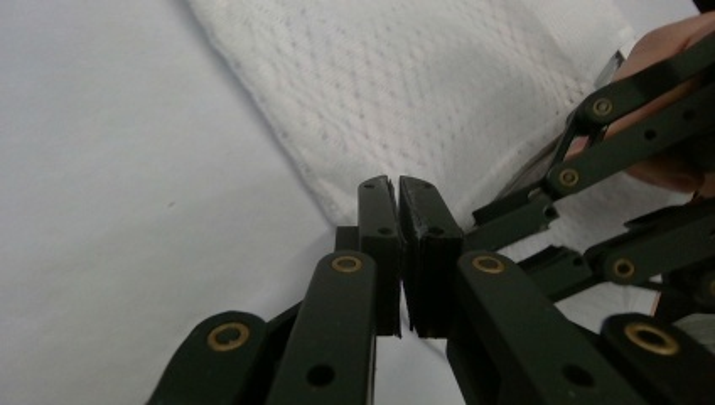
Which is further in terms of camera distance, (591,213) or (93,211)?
(591,213)

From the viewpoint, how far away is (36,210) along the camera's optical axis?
8.8 centimetres

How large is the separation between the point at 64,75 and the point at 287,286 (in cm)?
8.3

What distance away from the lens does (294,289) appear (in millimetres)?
113

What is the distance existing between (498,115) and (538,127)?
0.029 m

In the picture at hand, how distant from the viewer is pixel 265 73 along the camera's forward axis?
0.388ft

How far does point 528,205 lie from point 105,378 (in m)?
0.124

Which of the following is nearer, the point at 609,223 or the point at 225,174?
the point at 225,174

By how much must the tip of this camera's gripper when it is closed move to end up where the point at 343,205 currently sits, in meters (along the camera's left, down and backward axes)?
(0.015, -0.001, -0.012)

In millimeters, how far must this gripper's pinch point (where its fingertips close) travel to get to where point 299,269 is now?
34

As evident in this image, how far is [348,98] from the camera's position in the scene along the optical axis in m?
0.131

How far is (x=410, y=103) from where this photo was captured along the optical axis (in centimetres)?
14.4

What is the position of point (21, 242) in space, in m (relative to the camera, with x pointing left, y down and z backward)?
(0.079, 0.009, -0.085)

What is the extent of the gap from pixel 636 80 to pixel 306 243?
0.112 metres

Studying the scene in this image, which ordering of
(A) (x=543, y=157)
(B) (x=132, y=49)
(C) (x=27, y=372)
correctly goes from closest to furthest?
(C) (x=27, y=372) < (B) (x=132, y=49) < (A) (x=543, y=157)

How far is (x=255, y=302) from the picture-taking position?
0.107m

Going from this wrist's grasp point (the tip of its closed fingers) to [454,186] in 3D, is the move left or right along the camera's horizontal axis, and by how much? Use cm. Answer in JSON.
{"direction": "right", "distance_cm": 2.9}

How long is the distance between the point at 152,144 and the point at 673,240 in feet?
0.483

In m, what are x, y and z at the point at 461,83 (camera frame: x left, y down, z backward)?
(-0.045, -0.052, -0.159)

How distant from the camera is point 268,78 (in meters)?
0.119

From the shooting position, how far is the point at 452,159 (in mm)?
148

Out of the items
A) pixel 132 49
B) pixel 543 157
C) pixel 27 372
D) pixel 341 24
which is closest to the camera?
pixel 27 372

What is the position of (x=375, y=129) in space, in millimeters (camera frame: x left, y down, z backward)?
(-6, -27, -134)

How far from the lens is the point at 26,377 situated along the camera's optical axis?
0.081 meters

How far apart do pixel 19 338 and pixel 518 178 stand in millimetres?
178

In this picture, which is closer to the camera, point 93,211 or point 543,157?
point 93,211

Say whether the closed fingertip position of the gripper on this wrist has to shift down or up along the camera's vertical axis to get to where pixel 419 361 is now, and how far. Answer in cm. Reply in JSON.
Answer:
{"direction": "down", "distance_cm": 5.3}
